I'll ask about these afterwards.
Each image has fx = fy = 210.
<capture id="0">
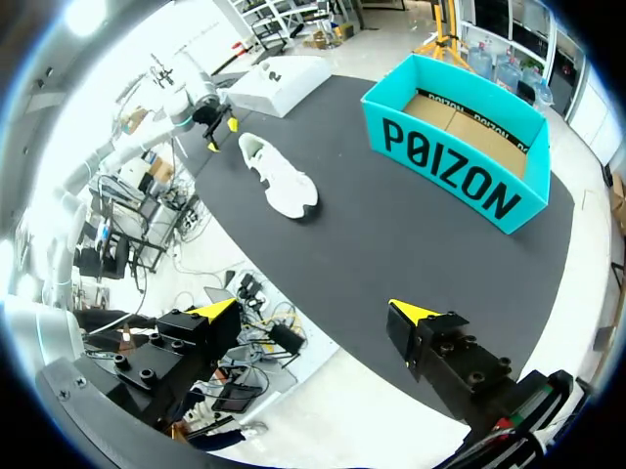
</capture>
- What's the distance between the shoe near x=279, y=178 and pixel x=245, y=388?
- Around 93.9 centimeters.
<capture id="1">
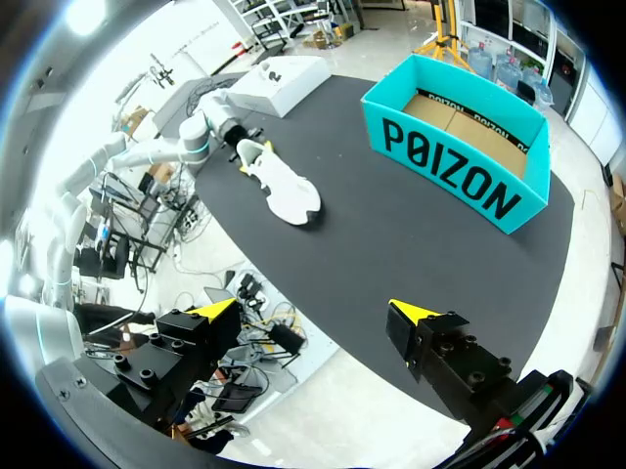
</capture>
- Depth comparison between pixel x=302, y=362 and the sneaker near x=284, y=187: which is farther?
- Pixel x=302, y=362.
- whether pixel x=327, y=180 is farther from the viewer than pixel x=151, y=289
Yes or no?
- No.
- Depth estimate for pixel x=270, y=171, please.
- Around 45.4 centimeters.
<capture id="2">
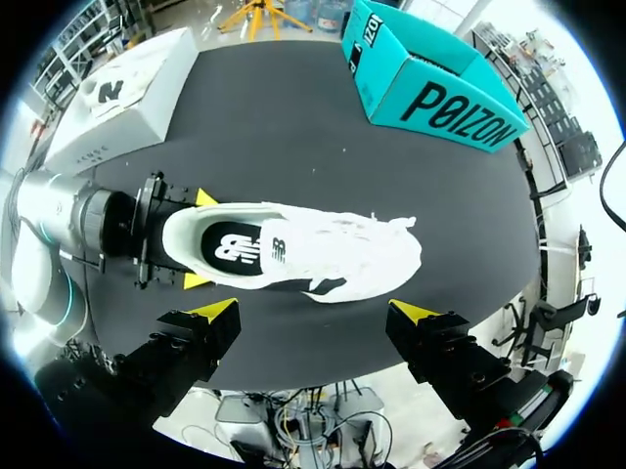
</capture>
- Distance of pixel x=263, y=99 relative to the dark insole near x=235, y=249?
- Around 26.4 centimeters.
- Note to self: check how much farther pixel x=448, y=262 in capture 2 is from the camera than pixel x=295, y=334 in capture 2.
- Around 5.1 centimeters.
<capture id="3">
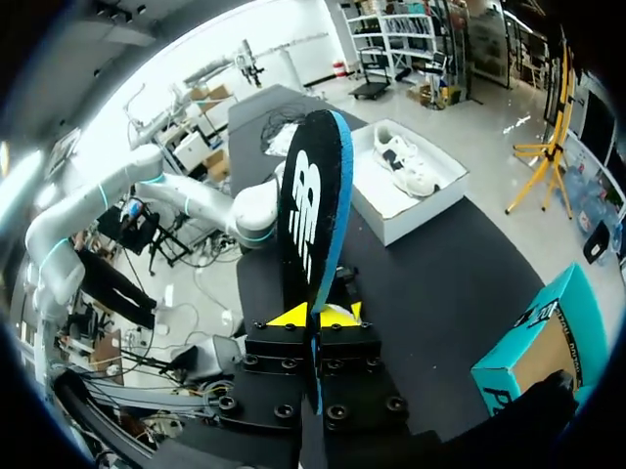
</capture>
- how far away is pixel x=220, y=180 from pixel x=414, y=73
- Around 400.0 centimeters.
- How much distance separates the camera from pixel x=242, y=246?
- Around 63.7 centimeters.
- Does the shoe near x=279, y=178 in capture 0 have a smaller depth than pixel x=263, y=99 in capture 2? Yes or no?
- No.
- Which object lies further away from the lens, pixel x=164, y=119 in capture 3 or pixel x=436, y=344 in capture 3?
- Pixel x=164, y=119 in capture 3.
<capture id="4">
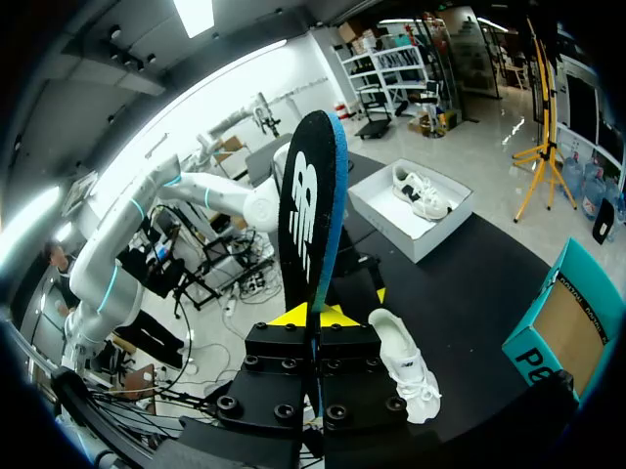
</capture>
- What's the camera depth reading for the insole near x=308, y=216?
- Around 11.1 centimeters.
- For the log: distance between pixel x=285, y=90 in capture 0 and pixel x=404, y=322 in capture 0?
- Around 73.2 centimeters.
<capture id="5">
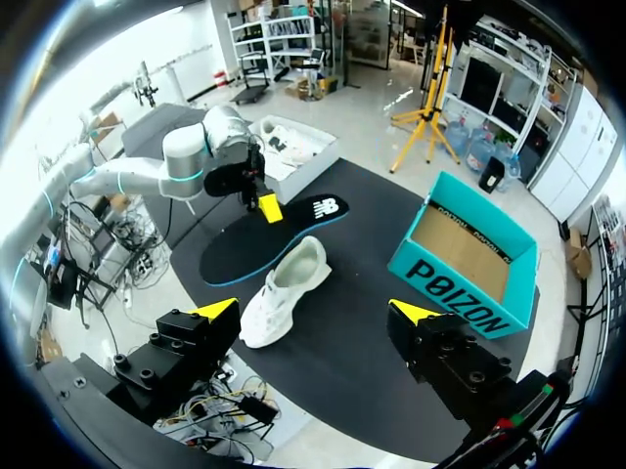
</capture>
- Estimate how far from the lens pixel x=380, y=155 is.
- Around 192.2 centimeters.
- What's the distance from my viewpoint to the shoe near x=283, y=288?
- Around 35.1 centimeters.
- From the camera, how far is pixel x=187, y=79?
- Around 297.9 centimeters.
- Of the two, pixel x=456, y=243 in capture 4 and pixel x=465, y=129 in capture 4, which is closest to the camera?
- Pixel x=456, y=243 in capture 4.
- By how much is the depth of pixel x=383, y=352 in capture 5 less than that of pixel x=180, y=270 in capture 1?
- 129.3 centimeters.
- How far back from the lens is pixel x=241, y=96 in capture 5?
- Around 284.9 centimeters.
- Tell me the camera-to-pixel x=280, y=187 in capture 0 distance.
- Around 44.1 centimeters.
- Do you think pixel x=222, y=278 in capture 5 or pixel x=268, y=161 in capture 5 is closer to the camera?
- Pixel x=222, y=278 in capture 5.
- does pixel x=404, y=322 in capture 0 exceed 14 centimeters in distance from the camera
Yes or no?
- No.
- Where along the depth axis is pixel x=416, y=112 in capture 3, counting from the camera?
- Around 222.7 centimeters.
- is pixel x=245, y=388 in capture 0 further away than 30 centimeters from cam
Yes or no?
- Yes.
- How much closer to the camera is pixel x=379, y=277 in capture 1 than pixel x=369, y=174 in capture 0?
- 7.7 centimeters.
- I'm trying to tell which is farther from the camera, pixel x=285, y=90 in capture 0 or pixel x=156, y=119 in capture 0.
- Pixel x=156, y=119 in capture 0.
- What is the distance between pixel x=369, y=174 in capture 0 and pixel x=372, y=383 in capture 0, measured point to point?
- Around 109.9 centimeters.
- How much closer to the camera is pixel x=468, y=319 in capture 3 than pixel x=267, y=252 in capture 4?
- 172.6 centimeters.
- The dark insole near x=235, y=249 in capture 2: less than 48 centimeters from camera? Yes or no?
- Yes.
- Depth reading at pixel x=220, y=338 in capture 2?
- Around 8.4 centimeters.
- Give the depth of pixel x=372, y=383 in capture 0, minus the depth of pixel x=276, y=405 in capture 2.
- 16.2 centimeters.
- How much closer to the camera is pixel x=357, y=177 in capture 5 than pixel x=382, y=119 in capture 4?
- 268.5 centimeters.
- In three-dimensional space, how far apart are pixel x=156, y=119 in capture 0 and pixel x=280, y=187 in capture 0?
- Around 252.6 centimeters.
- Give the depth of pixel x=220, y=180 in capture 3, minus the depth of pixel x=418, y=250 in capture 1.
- 205.3 centimeters.
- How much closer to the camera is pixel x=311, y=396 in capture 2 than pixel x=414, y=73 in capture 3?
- 206.4 centimeters.
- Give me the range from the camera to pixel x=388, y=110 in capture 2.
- Around 28.4 centimeters.
